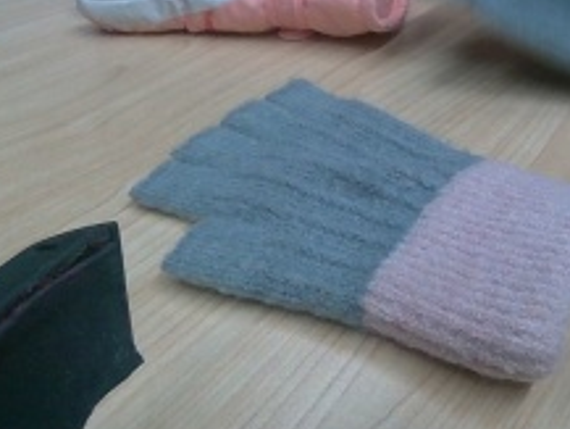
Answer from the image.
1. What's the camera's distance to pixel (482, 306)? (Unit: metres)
Approx. 0.140 metres
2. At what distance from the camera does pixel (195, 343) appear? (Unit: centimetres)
Approx. 16.4 centimetres
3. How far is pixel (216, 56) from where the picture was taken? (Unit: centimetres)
Approx. 32.0 centimetres
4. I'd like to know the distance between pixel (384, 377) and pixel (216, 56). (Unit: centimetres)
Approx. 22.5 centimetres
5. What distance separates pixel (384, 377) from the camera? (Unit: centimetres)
Approx. 14.7 centimetres
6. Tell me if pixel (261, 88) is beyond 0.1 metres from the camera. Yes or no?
Yes
